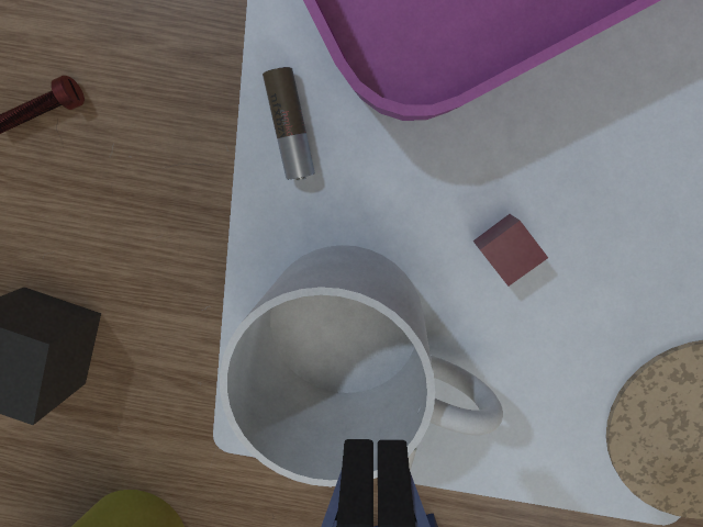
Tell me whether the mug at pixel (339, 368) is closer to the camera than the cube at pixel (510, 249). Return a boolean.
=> false
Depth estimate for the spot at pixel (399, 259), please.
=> around 26.7 centimetres
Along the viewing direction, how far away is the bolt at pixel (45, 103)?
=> around 25.3 centimetres
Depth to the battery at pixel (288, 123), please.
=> around 24.2 centimetres
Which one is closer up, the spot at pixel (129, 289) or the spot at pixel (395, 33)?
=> the spot at pixel (395, 33)
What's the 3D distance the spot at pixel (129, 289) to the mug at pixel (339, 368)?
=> around 12.2 centimetres
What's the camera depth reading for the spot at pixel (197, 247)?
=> around 27.5 centimetres
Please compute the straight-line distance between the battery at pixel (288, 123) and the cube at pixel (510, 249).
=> around 11.7 centimetres
